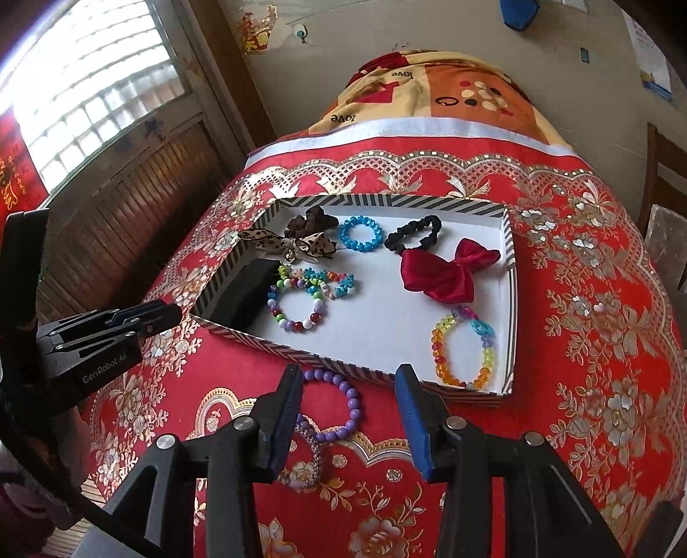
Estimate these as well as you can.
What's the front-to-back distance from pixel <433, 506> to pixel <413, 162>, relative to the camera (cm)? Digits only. 27.0
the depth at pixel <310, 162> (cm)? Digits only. 48.8
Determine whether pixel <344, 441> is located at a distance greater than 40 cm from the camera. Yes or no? no
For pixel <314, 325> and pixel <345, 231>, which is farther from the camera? pixel <345, 231>
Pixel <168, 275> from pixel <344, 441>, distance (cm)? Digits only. 44.4
